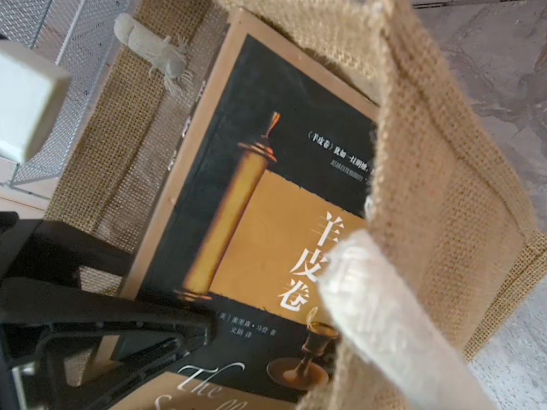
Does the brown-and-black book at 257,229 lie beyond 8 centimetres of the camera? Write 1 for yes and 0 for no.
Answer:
1
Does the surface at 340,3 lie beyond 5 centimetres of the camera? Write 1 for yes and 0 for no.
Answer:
1
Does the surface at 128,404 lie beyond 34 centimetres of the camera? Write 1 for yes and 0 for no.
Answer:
0
